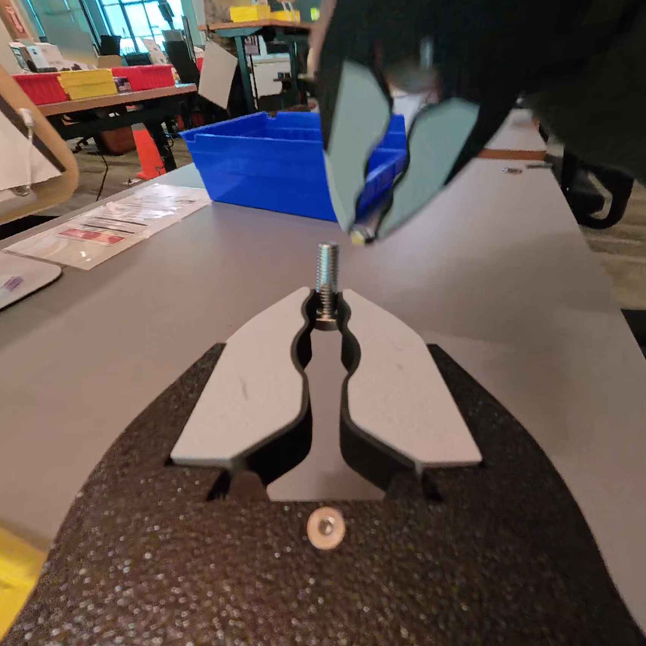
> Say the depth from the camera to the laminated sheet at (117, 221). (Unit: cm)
47.9
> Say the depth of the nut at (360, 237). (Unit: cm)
21.5
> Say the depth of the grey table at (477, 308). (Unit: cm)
27.7
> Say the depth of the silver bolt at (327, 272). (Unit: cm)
12.8
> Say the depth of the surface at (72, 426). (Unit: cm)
21.1
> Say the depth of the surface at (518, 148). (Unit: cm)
61.8
